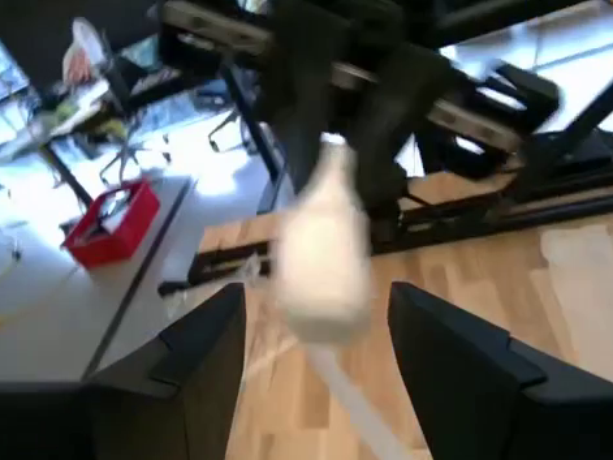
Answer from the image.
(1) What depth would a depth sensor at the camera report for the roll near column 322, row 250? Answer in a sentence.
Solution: The distance from the camera to the roll near column 322, row 250 is 13.0 centimeters.
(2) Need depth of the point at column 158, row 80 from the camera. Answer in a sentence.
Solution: From where the picture was taken, the point at column 158, row 80 is about 194.9 centimeters away.
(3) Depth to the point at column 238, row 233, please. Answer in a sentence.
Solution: The point at column 238, row 233 has a depth from the camera of 89.0 centimeters.
